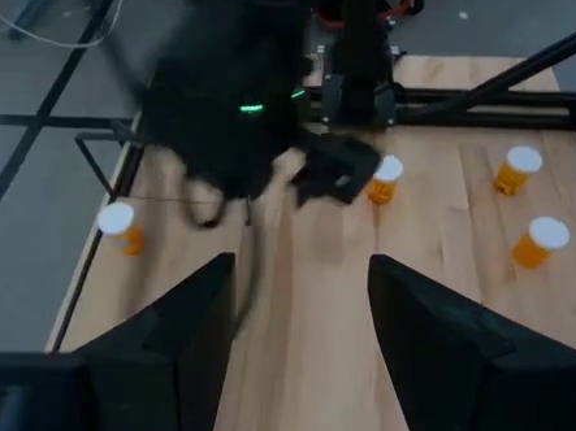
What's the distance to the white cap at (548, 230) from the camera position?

about 52.0 cm

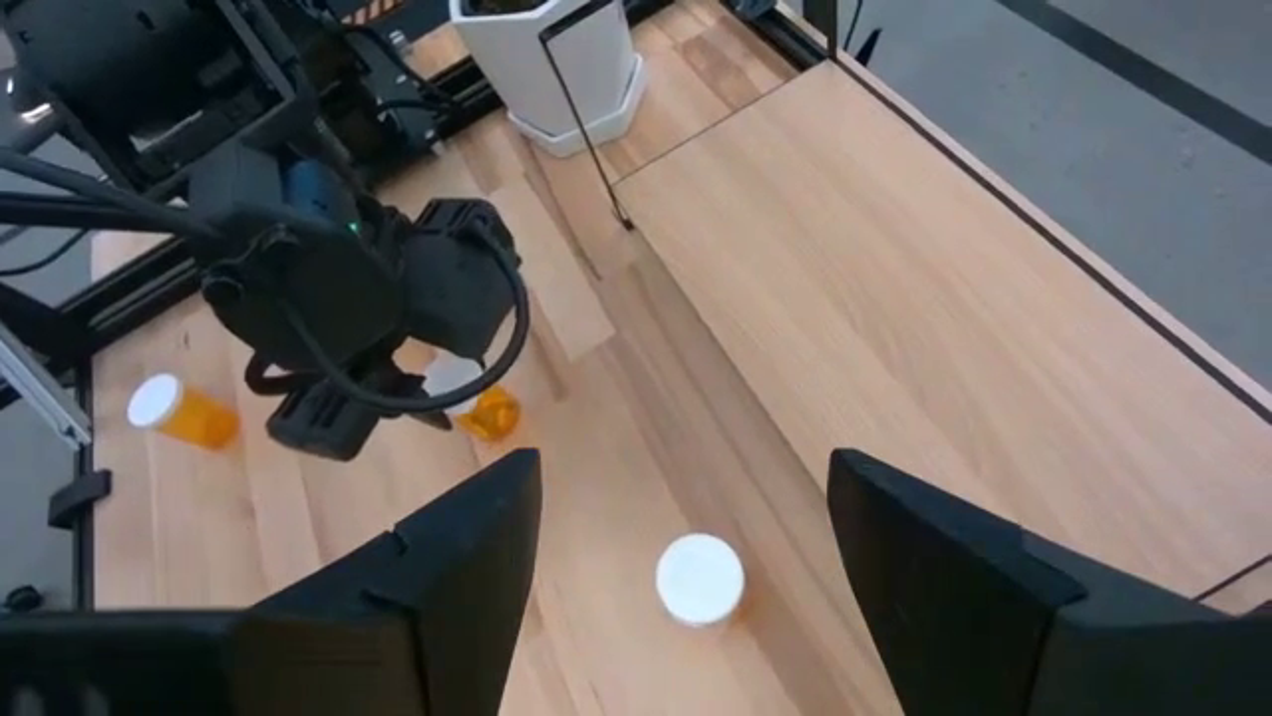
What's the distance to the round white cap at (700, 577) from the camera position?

about 32.7 cm

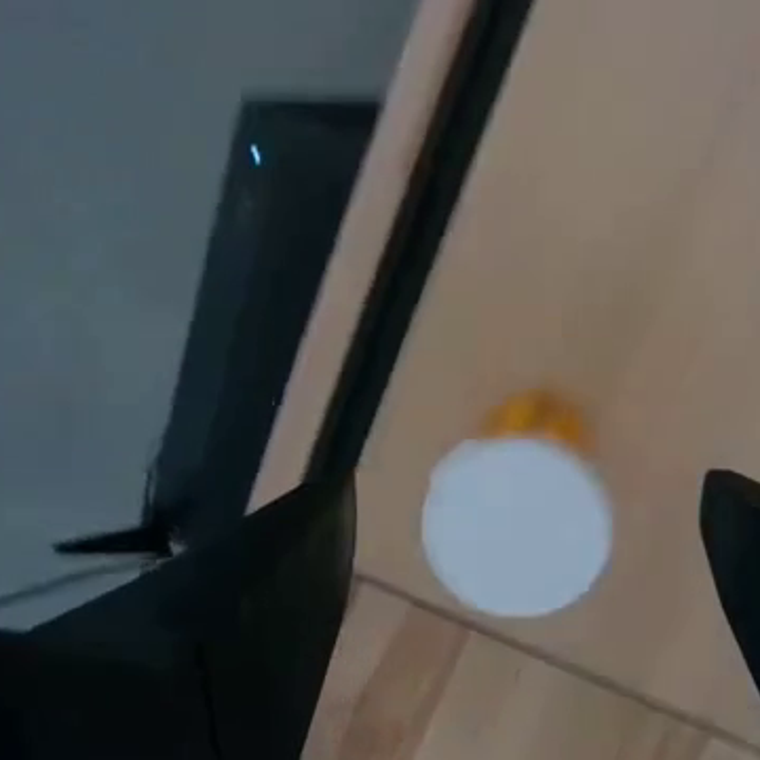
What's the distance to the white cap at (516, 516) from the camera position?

about 16.0 cm

